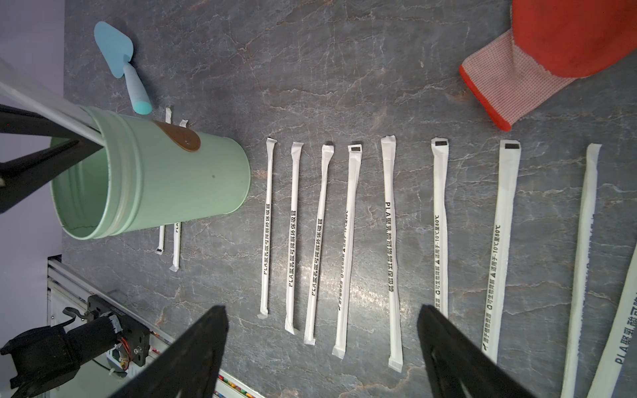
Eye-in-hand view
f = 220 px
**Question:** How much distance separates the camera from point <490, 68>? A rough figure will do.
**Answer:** Along the camera's viewing axis, point <490, 68> is 20 cm out.

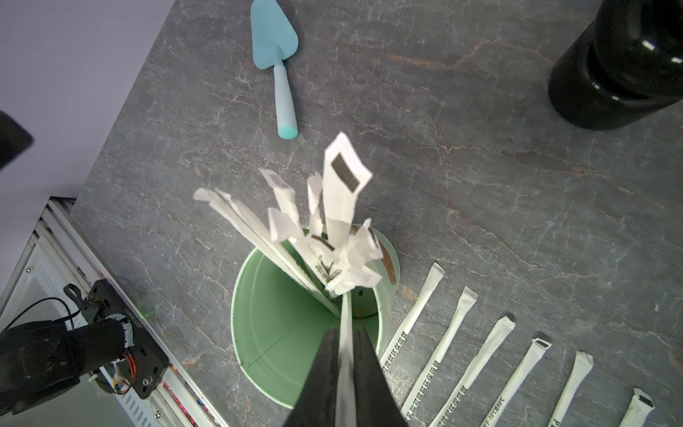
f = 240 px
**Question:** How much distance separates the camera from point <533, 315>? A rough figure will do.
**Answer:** Along the camera's viewing axis, point <533, 315> is 24 cm out.

